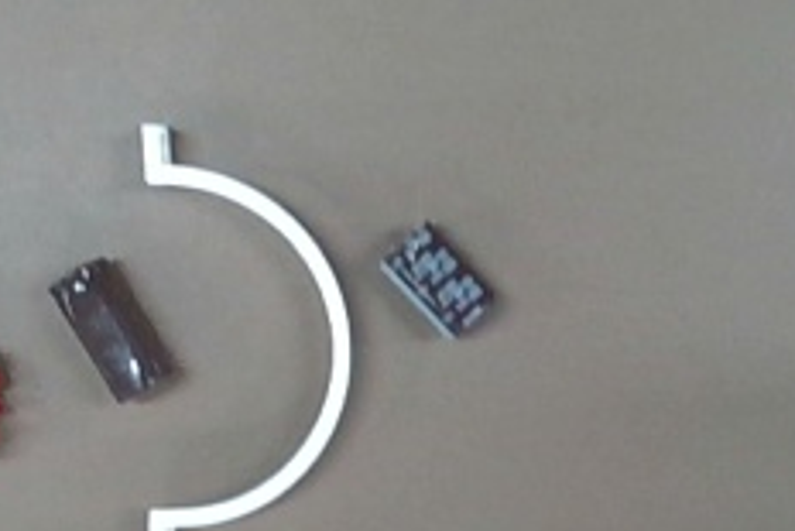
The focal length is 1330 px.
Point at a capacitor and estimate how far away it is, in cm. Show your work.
Pixel: (114, 330)
Edge pixels: (78, 269), (153, 396)
Size in the image = √((153 − 78)² + (396 − 269)²) = 147 px
True size ≈ 6.6 cm
Depth = focal length × true size / size in the image = 1330 × 6.6 / 147 = 59.7 cm
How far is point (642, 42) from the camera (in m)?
0.593
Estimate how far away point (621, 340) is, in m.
0.613
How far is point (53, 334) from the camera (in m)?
0.618
